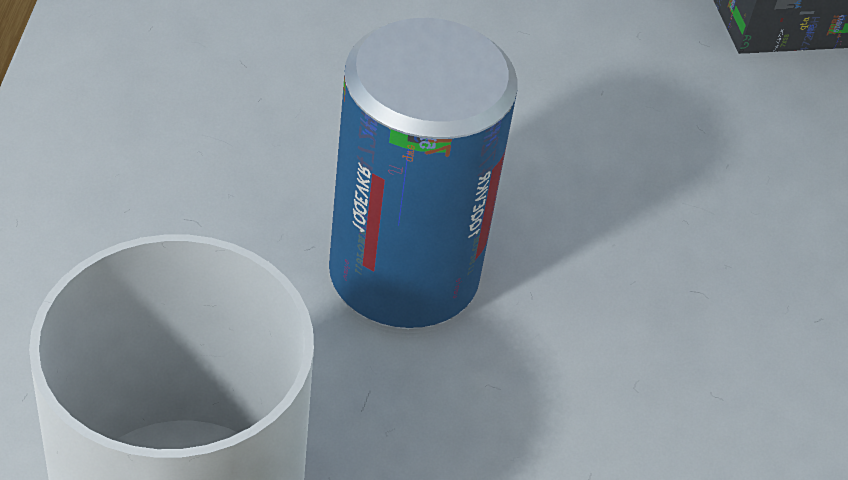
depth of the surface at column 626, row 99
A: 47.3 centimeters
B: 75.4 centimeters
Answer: B
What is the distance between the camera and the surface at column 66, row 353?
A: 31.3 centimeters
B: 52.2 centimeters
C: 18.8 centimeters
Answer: B
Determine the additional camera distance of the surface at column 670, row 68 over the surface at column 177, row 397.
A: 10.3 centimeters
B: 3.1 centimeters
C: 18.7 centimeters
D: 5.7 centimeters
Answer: C
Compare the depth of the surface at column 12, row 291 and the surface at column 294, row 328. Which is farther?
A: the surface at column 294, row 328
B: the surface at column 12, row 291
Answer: B
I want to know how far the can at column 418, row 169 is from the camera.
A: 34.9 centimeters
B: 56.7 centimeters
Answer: B
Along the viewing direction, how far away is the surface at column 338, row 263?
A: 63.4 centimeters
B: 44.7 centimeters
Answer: A
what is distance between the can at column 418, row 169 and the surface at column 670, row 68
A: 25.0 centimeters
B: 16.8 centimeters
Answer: A
